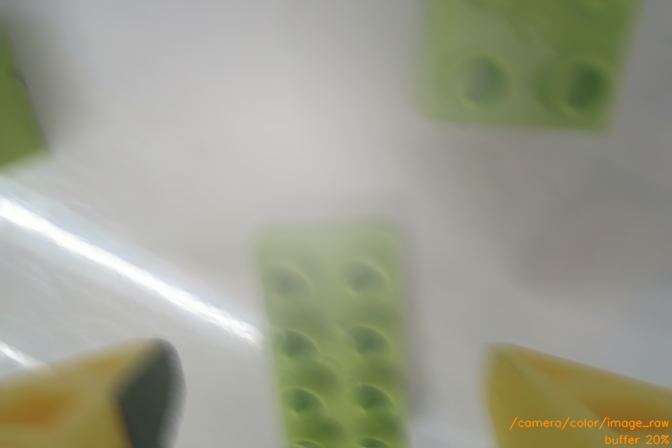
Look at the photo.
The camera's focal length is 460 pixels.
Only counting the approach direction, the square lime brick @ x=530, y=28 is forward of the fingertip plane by 1 cm.
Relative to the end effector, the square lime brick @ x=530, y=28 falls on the right.
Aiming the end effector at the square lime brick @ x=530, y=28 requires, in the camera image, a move up.
